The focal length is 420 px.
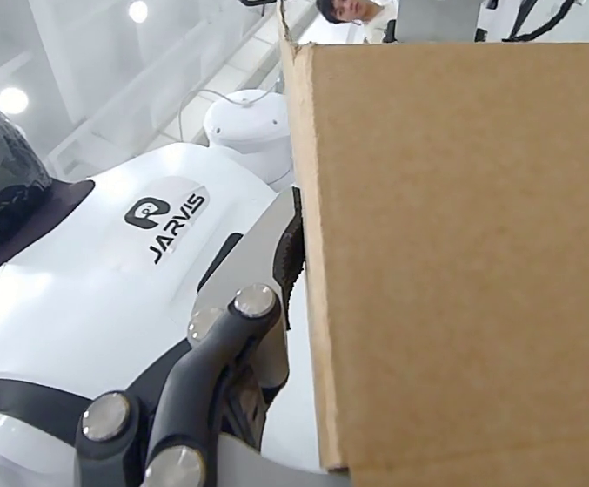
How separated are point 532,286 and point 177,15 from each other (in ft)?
19.64

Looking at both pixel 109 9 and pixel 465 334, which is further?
pixel 109 9

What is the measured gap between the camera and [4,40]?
3.70 metres

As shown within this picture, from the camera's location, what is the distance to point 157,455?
6.7 cm

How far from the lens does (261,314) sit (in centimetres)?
8.8

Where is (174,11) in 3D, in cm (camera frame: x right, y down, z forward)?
(-152.0, -284.4, 506.7)

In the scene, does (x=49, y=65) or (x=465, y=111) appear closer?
(x=465, y=111)

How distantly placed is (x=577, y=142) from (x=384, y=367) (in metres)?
0.06

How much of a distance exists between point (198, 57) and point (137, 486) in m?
6.38

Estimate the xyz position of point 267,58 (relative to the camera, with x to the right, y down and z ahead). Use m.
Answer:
(-0.457, -2.779, 6.194)

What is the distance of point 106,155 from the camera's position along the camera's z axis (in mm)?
4934

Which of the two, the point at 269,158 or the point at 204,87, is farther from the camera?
the point at 204,87

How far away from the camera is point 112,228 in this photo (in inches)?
13.85

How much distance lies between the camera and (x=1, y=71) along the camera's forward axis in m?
3.69

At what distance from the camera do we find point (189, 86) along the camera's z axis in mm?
5790

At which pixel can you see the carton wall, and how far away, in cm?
(541, 275), 6.6 cm

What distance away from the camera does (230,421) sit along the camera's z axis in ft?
0.25

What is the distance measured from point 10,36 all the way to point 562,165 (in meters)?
4.81
